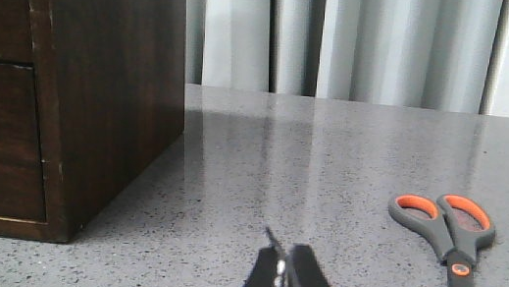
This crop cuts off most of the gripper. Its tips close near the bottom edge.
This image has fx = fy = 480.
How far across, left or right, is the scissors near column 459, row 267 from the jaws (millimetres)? 111 millimetres right
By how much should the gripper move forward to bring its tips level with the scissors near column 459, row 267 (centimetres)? 16.2 centimetres
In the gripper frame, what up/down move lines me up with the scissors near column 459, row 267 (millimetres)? 109 millimetres down
